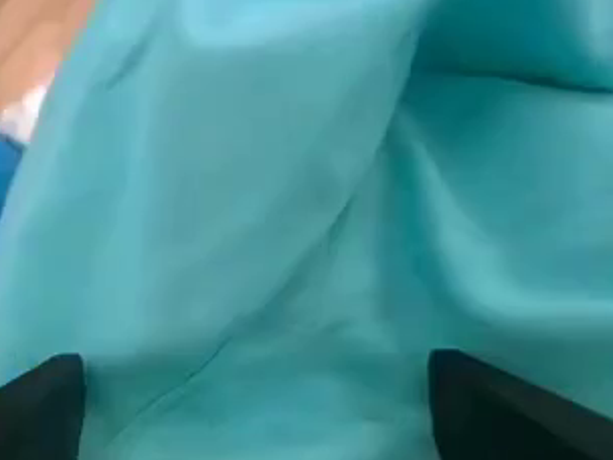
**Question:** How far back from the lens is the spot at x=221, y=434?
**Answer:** Roughly 108 mm from the viewpoint.

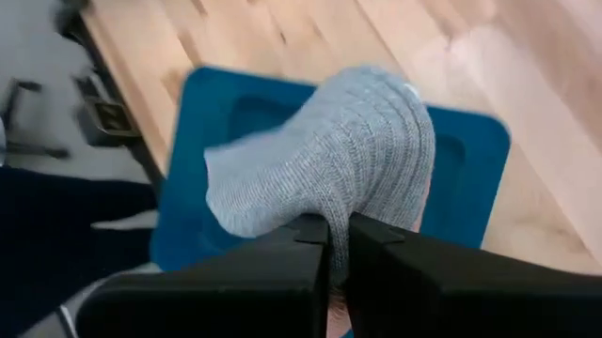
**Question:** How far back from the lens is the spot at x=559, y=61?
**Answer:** Roughly 243 mm from the viewpoint.

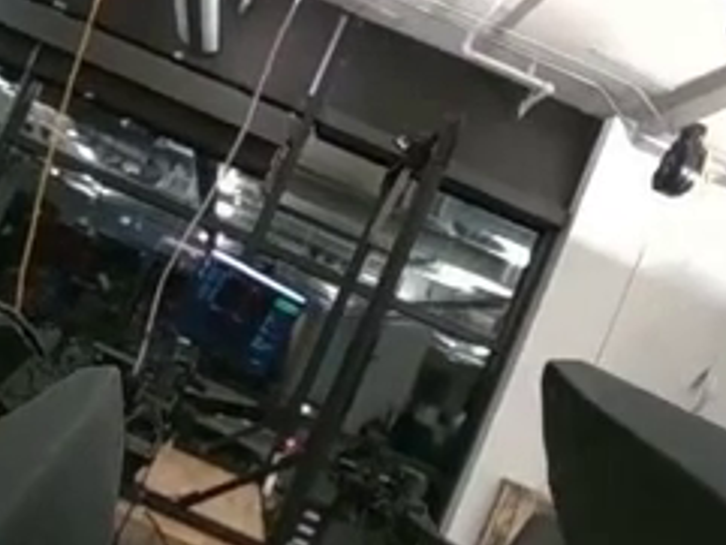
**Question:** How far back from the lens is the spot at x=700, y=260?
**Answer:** Roughly 5094 mm from the viewpoint.

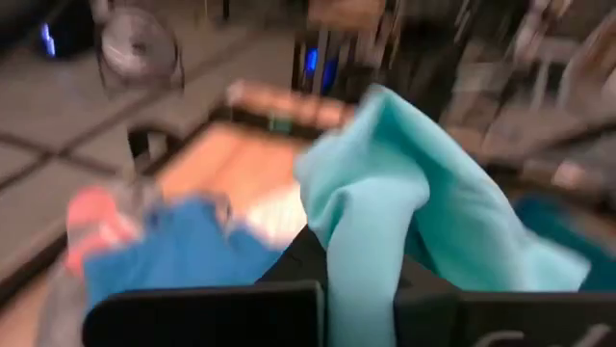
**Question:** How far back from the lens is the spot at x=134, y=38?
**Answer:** Roughly 2374 mm from the viewpoint.

